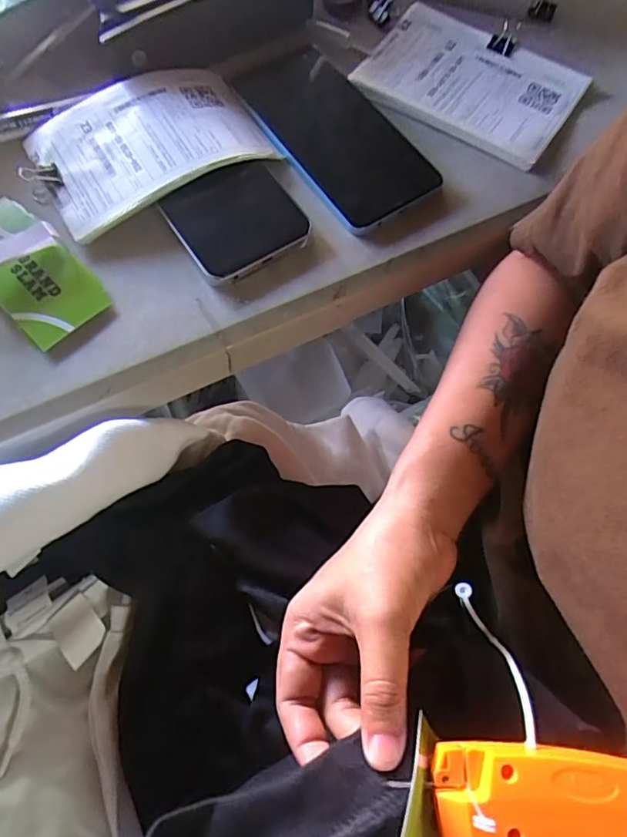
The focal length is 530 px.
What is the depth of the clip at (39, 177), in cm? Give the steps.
Opposite edges: (20, 166), (45, 202)
Real size ≈ 2.9 cm
Apparent size = √((45 − 20)² + (202 − 166)²) = 44 px
Distance = focal length × real size ÷ apparent size = 530 × 2.9 ÷ 44 = 34.9 cm
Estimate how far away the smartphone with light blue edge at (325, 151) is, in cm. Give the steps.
Opposite edges: (267, 63), (401, 210)
Real size ≈ 14.2 cm
Apparent size = √((401 − 267)² + (210 − 63)²) = 199 px
Distance = focal length × real size ÷ apparent size = 530 × 14.2 ÷ 199 = 37.8 cm
